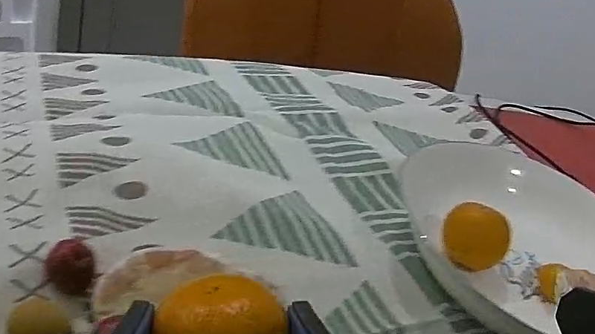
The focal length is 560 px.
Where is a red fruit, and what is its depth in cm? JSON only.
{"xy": [71, 258], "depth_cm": 23.8}
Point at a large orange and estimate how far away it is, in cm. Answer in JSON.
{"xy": [219, 332], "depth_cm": 12.1}
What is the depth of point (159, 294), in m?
0.238
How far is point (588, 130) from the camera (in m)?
0.608
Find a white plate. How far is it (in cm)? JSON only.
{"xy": [566, 225], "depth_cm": 34.8}
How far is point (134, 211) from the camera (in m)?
0.299
